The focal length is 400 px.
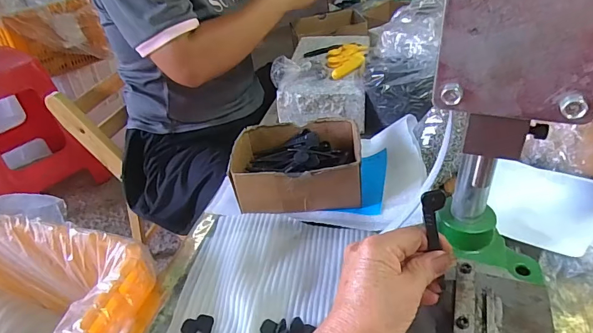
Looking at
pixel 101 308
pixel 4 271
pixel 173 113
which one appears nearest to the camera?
pixel 101 308

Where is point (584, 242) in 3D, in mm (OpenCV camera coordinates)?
(291, 76, 405)

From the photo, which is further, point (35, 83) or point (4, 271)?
point (35, 83)

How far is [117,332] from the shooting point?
41.4 cm

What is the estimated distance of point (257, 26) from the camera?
2.224 feet

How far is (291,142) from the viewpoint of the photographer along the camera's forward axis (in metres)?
0.566

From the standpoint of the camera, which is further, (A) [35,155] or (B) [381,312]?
(A) [35,155]

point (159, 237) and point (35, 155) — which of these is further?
point (35, 155)

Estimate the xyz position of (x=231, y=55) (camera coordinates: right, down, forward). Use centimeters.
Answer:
(-10.6, -18.2, 66.0)

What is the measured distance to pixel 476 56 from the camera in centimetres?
20.1

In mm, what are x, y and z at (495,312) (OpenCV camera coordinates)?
(166, 122, 335)

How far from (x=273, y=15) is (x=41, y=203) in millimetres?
508

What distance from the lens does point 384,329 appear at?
0.266 meters

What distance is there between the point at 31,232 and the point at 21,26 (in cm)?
103.7

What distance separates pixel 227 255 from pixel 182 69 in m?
0.322

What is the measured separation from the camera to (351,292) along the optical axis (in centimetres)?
28.0

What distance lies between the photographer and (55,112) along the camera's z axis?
81.9cm

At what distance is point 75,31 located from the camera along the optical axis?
1.334 meters

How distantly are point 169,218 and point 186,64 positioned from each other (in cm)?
29.3

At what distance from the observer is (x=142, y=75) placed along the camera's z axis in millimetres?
776

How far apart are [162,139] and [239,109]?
0.562 ft

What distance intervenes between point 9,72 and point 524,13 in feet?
4.193

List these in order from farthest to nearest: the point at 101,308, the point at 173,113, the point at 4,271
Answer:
the point at 173,113 > the point at 4,271 > the point at 101,308
